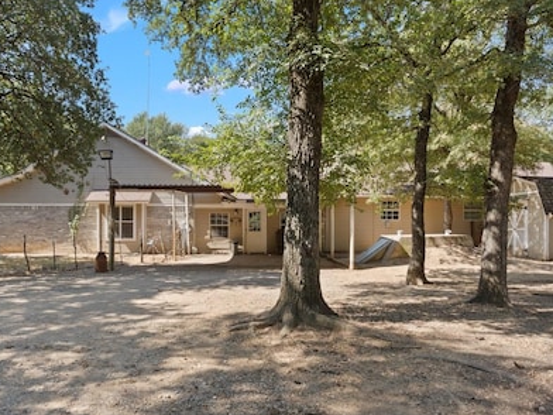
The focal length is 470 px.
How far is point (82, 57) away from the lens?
39.2 ft

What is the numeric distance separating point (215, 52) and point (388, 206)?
51.1 ft

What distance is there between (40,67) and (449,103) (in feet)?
34.8

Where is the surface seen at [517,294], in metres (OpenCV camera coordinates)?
(4.97, 1.82, 9.95)

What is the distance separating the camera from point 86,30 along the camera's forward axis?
11.6m

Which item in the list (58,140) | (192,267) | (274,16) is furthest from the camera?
(192,267)

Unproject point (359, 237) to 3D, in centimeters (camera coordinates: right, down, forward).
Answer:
(381, 145, 2211)

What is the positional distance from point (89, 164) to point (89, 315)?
7.56 m

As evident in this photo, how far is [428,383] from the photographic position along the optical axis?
4.17 meters

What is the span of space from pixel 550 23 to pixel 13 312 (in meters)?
9.11

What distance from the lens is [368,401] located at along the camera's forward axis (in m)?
3.73

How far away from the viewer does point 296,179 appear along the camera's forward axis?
596 centimetres

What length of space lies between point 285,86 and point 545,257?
16.2m

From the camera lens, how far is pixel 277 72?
6957mm

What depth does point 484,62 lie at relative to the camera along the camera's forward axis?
725 centimetres

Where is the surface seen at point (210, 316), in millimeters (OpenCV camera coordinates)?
(-1009, 1670, 6980)

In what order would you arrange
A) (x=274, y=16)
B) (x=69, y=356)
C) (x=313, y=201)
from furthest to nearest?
(x=274, y=16)
(x=313, y=201)
(x=69, y=356)

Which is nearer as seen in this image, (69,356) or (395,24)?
(69,356)

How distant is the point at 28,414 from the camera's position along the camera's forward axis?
3.37m

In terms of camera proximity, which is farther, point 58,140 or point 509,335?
point 58,140

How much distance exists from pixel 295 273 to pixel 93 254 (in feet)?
53.6

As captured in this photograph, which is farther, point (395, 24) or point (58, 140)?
point (58, 140)

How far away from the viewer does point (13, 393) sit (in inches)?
149
